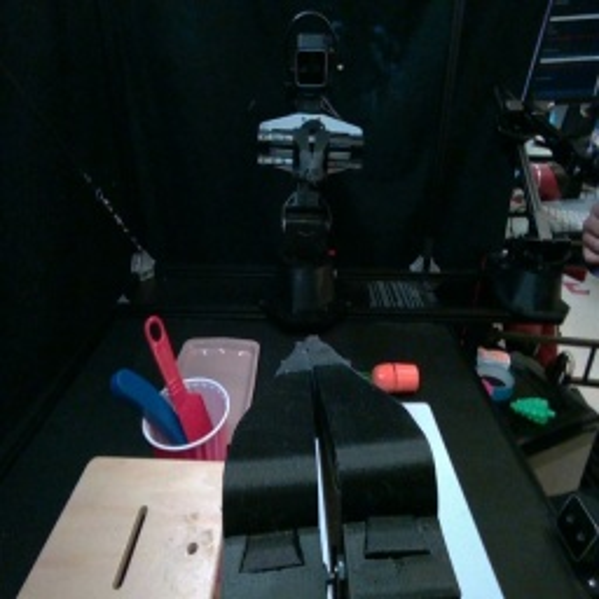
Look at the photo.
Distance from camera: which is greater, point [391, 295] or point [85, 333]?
point [391, 295]

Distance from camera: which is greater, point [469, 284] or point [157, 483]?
point [469, 284]

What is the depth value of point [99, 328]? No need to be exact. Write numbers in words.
seventy-four centimetres

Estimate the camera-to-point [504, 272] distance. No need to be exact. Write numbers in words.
eighty-two centimetres

